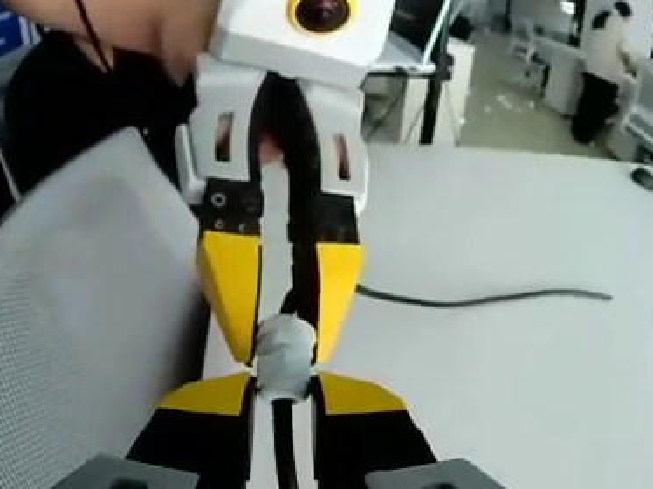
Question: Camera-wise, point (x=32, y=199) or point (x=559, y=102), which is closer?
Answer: point (x=32, y=199)

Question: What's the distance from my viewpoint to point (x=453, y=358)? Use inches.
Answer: 12.7

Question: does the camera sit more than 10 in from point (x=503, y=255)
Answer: Yes

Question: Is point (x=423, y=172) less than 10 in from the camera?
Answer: No

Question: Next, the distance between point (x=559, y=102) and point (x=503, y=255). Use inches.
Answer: 154.3

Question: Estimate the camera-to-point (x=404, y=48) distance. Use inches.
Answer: 24.2

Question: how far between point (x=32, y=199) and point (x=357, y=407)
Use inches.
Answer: 10.3

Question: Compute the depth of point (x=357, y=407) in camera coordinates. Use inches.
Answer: 3.4

